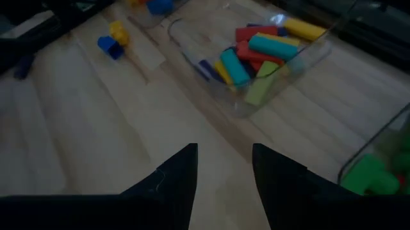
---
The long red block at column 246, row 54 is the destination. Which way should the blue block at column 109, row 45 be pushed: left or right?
right
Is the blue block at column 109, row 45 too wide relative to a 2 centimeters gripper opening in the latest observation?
yes
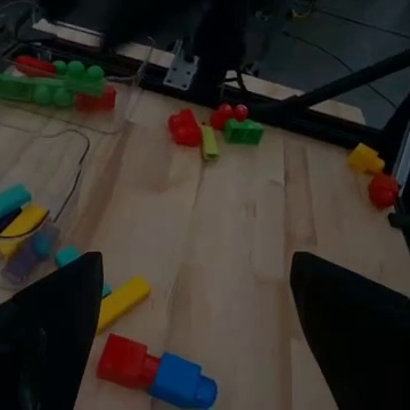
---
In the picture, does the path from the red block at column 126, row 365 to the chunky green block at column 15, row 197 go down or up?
up
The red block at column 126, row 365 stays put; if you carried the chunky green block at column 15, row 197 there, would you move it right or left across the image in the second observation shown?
right
